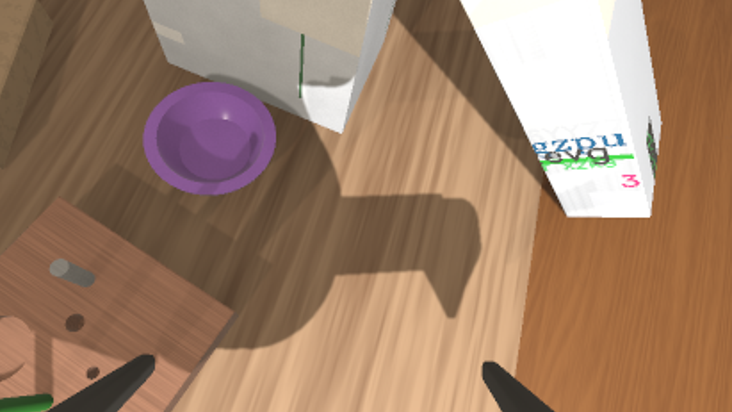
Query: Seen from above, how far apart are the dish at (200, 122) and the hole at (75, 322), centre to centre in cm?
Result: 8cm.
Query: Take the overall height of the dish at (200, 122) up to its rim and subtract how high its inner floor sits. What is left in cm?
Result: 1cm.
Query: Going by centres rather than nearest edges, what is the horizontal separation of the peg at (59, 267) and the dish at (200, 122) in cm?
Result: 7cm.
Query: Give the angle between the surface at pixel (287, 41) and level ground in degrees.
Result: 90 deg.
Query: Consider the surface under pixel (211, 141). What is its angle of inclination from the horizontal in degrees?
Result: 0 deg.
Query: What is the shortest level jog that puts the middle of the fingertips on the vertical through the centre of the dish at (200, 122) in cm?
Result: 10cm.
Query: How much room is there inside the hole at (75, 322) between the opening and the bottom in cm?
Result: 1cm.
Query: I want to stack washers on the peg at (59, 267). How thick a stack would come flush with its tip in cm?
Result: 2cm.
